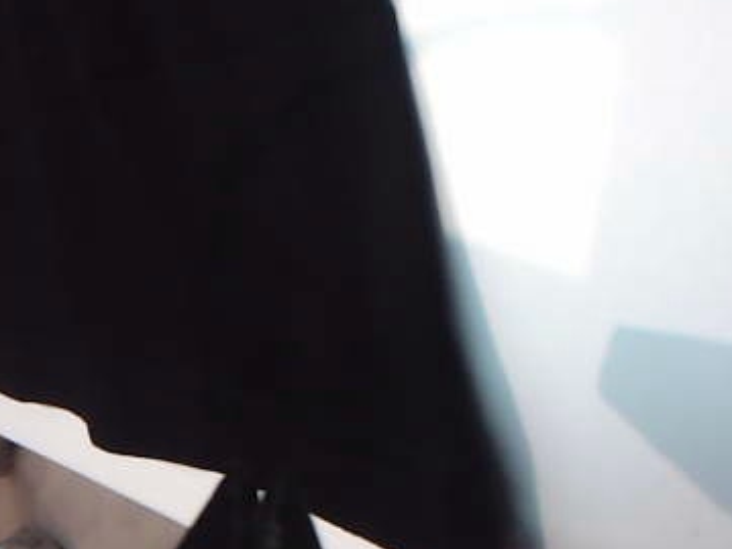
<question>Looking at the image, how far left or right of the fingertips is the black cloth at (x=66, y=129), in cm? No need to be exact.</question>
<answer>Maybe 6 cm left.</answer>
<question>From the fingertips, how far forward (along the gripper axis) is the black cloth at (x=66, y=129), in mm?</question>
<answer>Something like 118 mm.</answer>
